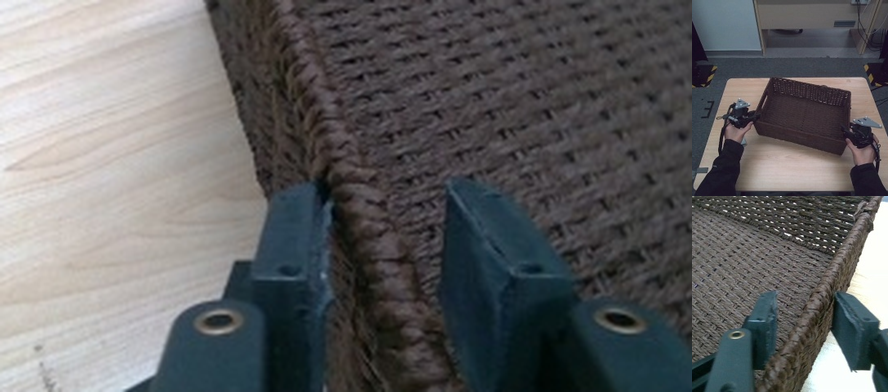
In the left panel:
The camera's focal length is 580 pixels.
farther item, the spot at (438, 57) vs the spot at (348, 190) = spot at (438, 57)
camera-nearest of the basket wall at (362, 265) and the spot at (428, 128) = basket wall at (362, 265)
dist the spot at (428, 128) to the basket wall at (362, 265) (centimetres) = 15.4
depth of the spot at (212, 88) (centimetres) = 26.6
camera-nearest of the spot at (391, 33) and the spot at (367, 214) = spot at (367, 214)
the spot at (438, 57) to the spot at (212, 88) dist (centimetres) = 10.5
